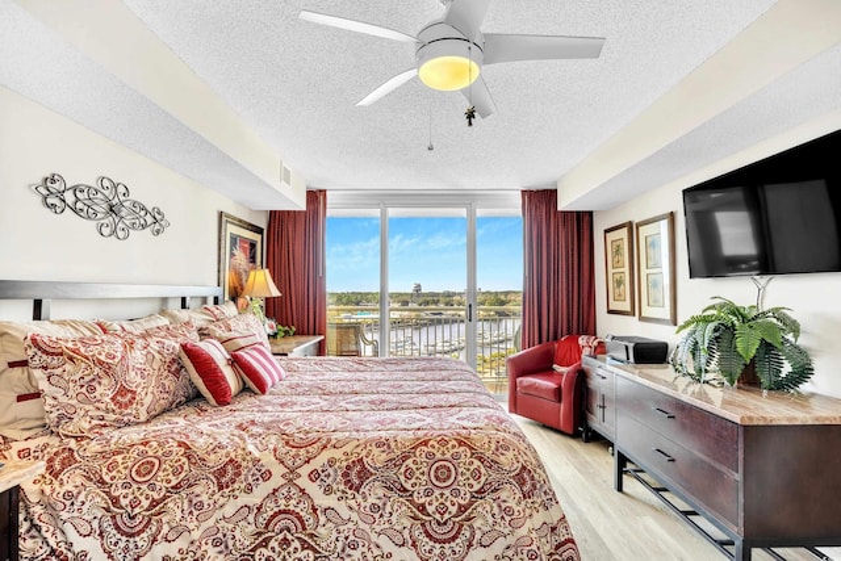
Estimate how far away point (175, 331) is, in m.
2.258
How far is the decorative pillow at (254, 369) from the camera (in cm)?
231.2
